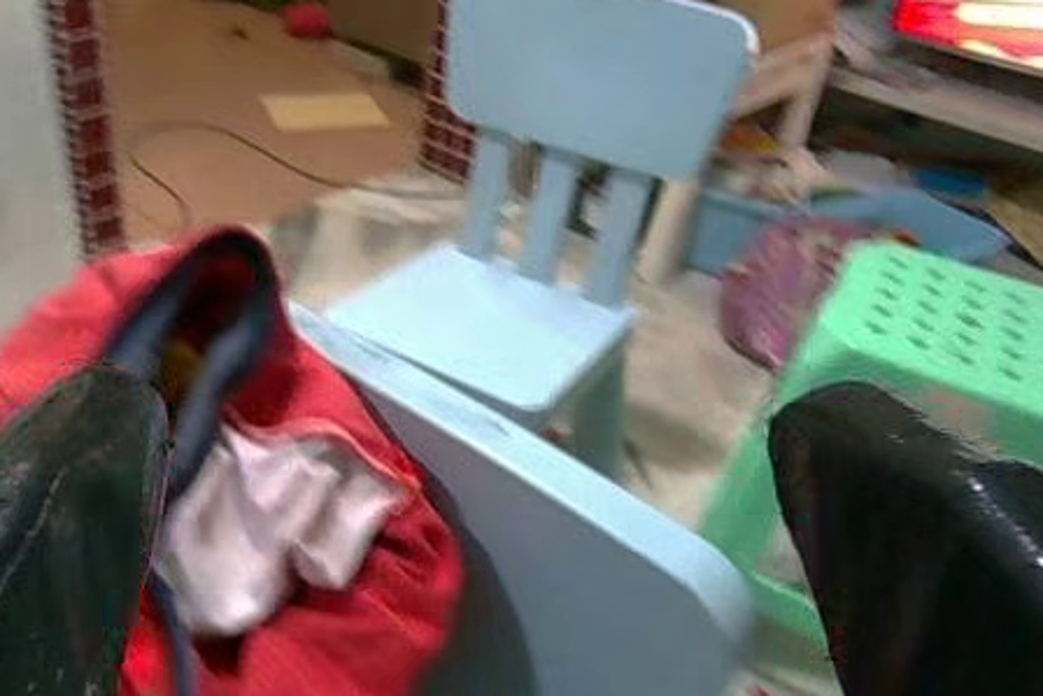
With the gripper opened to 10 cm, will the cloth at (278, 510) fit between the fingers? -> Yes
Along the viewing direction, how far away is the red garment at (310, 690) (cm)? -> Approximately 33.6 cm
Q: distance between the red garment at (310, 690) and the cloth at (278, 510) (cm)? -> Approximately 6.6 cm
